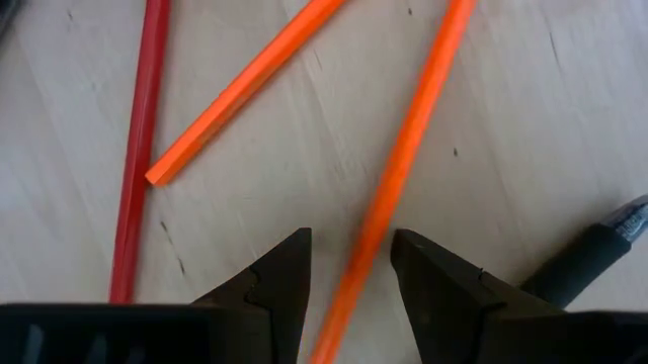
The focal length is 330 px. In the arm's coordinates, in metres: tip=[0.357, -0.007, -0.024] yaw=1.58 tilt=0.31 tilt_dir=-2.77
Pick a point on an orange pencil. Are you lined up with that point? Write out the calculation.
Orange pencil: at (400, 172)
Spot straight below the gripper: (357, 242)
Offset right in the picture ≈ 0.012 m
Offset up in the picture ≈ 0.024 m
Picture right, in the arm's axes = (cos(yaw), sin(yaw)) = (cos(1.58), sin(1.58)) = (-0.009, 1.000)
Picture up, in the arm's axes = (-sin(yaw), cos(yaw)) = (-1.000, -0.009)
Move = offset right * picture right + offset up * picture up = 0.012 * (-0.009, 1.000) + 0.024 * (-1.000, -0.009) = (-0.024, 0.012) m
Goal = tip + move = (0.357, -0.007) + (-0.024, 0.012) = (0.333, 0.005) m
Distance to move = sqrt((-0.024)^2 + 0.012^2) = 0.027 m
Lined up (within 0.02 m)? 0.027 >= 0.02, so no
